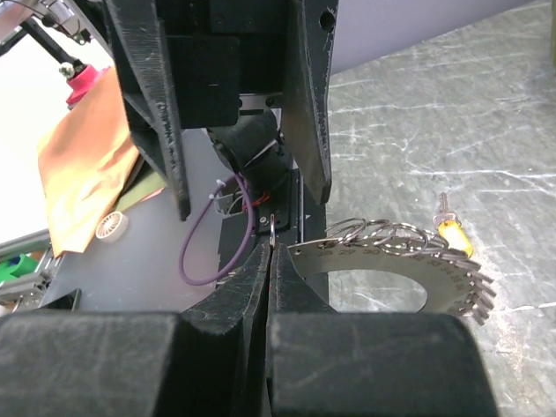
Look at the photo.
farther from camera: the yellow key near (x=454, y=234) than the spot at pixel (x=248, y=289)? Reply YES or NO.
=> YES
